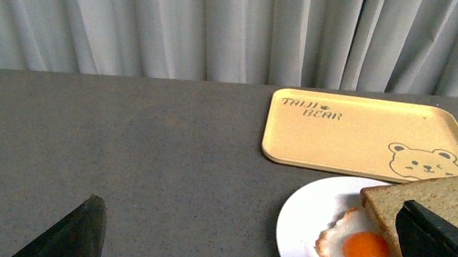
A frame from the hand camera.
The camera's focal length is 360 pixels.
<question>If I'm the end effector, what's the offset to the plate at [312, 251] from my fingertips? [inches]</question>
<answer>3.6 inches right, 8.9 inches down and 7.4 inches forward</answer>
